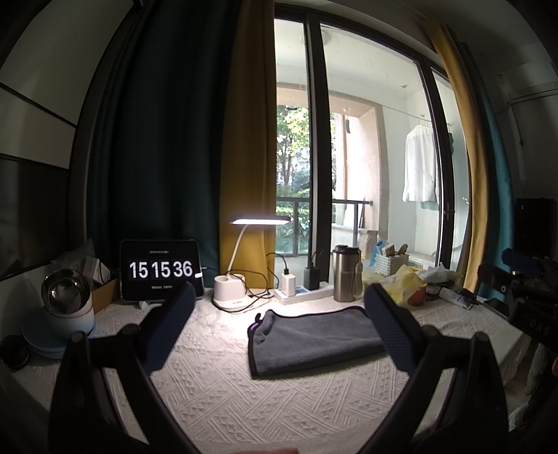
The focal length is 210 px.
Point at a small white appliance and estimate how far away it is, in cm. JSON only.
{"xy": [228, 289], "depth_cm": 56.6}
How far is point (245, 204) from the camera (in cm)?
59.7
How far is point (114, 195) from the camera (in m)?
0.535
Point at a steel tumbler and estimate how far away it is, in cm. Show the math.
Pixel: (345, 278)
Endpoints: (333, 273), (361, 273)
Span in pixels = 361 - 333 = 28 px
Physical span ≈ 8.0 cm
Depth = focal length · physical span / span in pixels = 210 · 8.0 / 28 = 60.0 cm
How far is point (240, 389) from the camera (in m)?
0.249
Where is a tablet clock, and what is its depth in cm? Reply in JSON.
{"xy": [160, 270], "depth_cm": 53.3}
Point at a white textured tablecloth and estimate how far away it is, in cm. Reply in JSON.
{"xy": [216, 388], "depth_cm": 24.4}
